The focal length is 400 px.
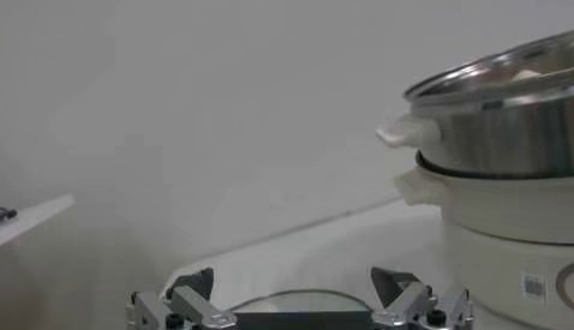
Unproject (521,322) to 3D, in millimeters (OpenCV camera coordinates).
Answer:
(203, 136, 343)

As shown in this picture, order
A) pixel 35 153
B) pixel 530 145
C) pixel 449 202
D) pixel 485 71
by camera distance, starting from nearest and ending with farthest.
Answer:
1. pixel 530 145
2. pixel 449 202
3. pixel 485 71
4. pixel 35 153

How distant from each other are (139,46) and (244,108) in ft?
0.708

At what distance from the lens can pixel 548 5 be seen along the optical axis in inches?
26.84

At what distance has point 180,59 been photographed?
2.325 feet

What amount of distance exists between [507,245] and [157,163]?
0.603 m

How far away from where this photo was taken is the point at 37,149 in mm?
745

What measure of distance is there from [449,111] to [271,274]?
1.255ft

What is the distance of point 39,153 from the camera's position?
746mm

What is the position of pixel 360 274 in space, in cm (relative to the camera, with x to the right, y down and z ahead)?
(9.8, 14.6, 52.7)

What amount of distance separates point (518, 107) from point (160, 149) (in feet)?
1.998

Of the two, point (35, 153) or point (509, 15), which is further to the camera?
point (35, 153)

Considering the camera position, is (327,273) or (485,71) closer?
(485,71)

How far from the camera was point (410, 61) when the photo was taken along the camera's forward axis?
705 millimetres

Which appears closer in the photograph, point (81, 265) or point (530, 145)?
point (530, 145)

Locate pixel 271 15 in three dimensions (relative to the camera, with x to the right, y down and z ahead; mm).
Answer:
(-27, -257, 693)

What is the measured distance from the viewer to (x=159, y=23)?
69.7cm

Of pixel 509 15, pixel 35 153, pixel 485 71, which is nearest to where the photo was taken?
pixel 485 71

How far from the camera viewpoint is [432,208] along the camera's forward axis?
0.668m

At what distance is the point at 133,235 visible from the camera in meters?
0.779

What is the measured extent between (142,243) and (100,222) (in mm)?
93

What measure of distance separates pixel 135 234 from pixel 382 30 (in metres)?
0.602

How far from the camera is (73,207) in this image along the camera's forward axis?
768 mm
